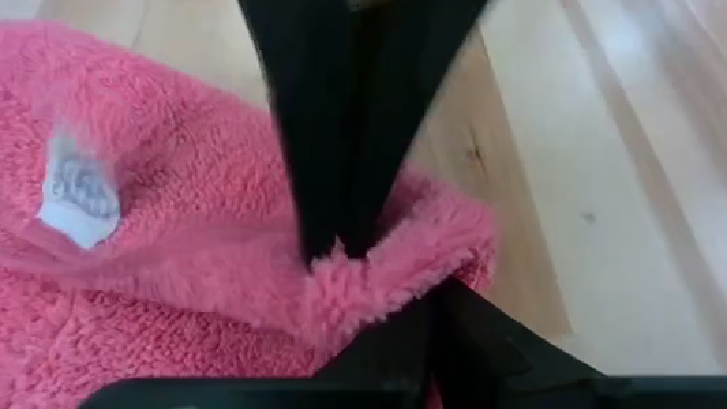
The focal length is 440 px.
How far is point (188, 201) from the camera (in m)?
0.122
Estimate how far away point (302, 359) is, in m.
0.100
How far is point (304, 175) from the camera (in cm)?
7.8
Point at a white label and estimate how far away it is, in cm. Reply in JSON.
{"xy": [77, 195], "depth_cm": 11.6}
